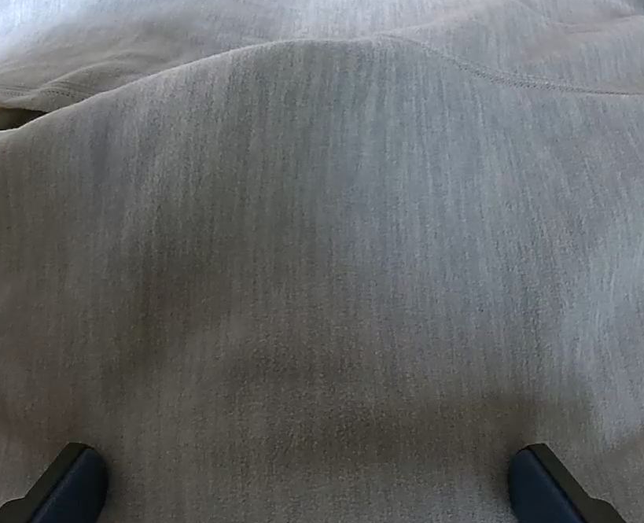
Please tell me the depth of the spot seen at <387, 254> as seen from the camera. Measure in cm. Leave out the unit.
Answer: 11.7
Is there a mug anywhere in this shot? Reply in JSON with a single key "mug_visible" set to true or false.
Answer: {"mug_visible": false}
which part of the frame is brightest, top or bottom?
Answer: The top
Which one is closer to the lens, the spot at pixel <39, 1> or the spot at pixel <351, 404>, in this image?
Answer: spot at pixel <351, 404>
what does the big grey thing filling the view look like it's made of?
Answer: Soft knit fabric
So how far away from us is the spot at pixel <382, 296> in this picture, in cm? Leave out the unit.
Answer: 11.3
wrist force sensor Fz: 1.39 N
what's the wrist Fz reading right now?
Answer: The wrist force sensor reads 1.39 N on Fz.
